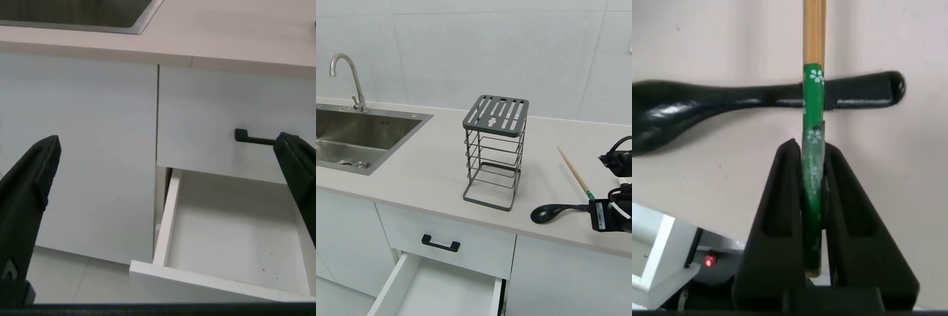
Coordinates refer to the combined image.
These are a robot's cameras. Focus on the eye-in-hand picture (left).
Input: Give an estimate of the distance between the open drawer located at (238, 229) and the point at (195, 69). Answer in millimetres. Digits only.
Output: 404
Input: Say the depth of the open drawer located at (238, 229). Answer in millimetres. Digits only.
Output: 672
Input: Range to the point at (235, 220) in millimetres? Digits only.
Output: 687
